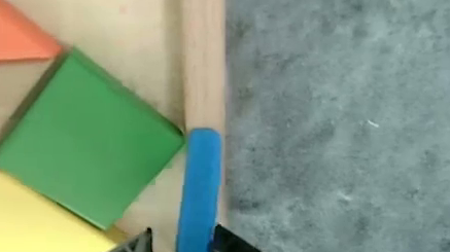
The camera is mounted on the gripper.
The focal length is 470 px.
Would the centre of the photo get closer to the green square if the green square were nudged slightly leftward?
no
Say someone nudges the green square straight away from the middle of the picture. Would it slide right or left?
left
